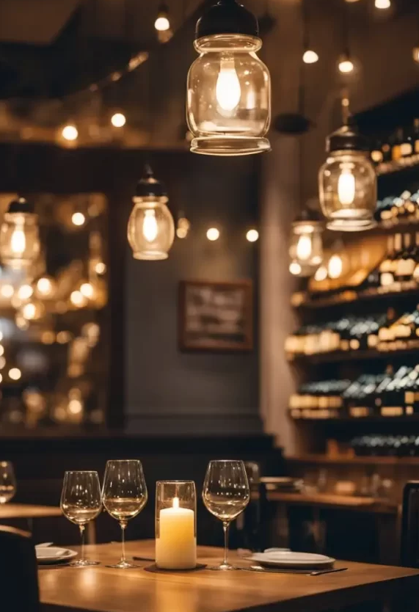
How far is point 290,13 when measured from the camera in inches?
291

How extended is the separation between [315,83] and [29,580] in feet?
20.3

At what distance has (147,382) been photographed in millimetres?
7564

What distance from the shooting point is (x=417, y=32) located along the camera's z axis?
6.35 metres

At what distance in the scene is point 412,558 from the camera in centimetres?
301

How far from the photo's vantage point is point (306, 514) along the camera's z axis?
6.33m

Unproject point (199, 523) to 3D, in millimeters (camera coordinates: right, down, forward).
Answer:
(-50, 1054, 5374)

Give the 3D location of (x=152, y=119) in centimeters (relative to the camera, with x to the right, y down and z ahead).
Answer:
(-41, -135, 802)

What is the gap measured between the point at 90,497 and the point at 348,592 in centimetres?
66

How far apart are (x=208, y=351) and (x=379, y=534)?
2.11m

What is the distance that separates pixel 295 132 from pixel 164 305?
210cm

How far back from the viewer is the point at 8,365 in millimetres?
11343

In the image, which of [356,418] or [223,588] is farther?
[356,418]

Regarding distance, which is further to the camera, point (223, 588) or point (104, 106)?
point (104, 106)

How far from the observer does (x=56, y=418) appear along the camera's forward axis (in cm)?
1112

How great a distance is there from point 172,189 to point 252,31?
17.7ft

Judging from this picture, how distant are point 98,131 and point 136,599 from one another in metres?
6.29

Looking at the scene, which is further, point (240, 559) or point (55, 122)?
point (55, 122)

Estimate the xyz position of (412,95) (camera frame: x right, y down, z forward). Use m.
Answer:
(1.16, -1.20, 6.33)

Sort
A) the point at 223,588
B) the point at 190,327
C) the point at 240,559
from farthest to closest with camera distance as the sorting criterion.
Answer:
the point at 190,327 > the point at 240,559 > the point at 223,588

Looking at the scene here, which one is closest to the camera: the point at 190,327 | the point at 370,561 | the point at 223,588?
the point at 223,588

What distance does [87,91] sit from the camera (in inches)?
314

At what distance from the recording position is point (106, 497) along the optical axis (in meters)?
2.54
